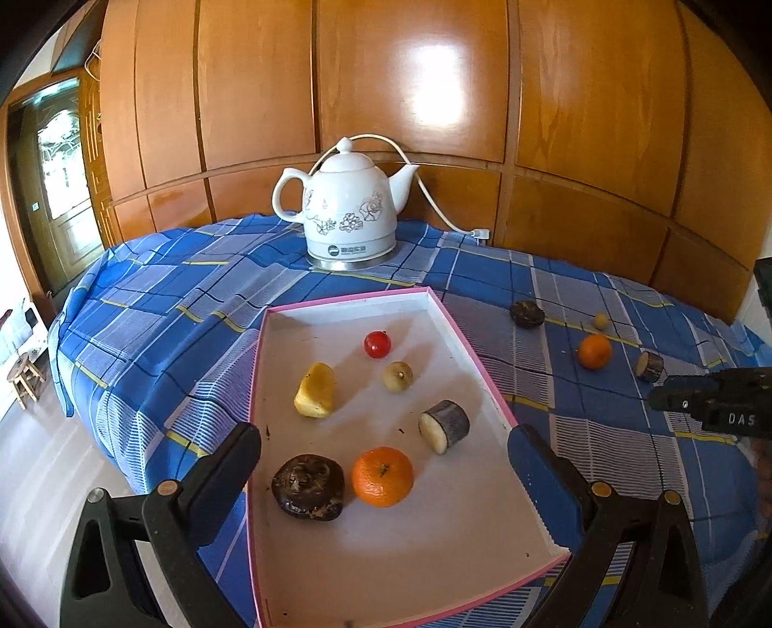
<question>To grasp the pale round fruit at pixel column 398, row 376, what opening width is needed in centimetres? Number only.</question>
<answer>2.6</answer>
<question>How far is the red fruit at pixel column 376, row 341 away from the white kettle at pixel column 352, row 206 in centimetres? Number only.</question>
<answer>21.5</answer>
